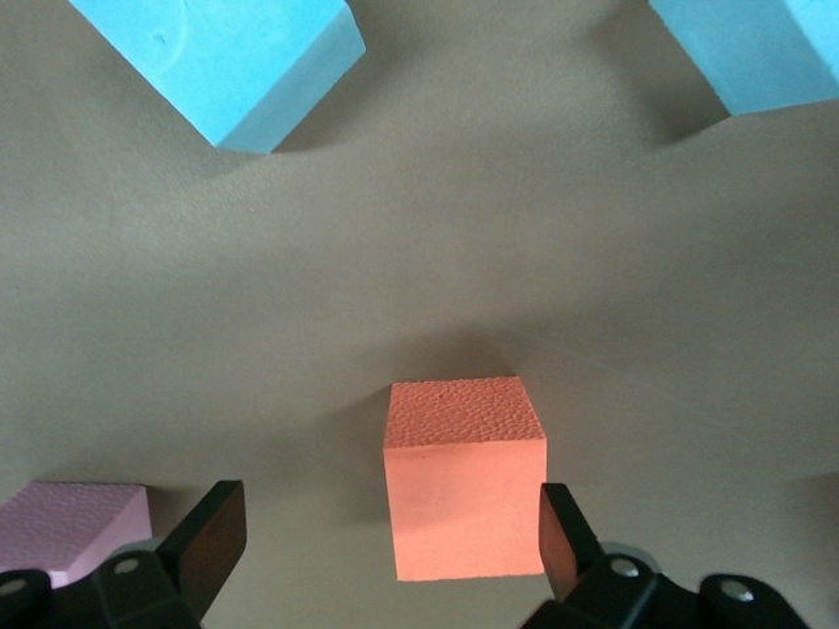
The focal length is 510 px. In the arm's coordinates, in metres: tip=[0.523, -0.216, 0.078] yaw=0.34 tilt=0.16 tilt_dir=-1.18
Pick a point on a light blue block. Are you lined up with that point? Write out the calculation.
Light blue block: pixel (243, 66)
Spot straight below the gripper: (395, 472)
Error right in the image ≈ -0.041 m
Error up in the image ≈ 0.137 m
Image right, in the arm's axes = (cos(yaw), sin(yaw)) = (cos(0.34), sin(0.34)) = (0.943, 0.333)
Image up, in the arm's axes = (-sin(yaw), cos(yaw)) = (-0.333, 0.943)
Move = error right × image right + error up × image up = -0.041 × (0.943, 0.333) + 0.137 × (-0.333, 0.943) = (-0.084, 0.116) m
Goal = tip + move = (0.523, -0.216) + (-0.084, 0.116) = (0.439, -0.100) m
Length of the move = √((-0.084)² + 0.116²) = 0.143 m
Lined up (within 0.02 m)? 0.143 ≥ 0.02, so no
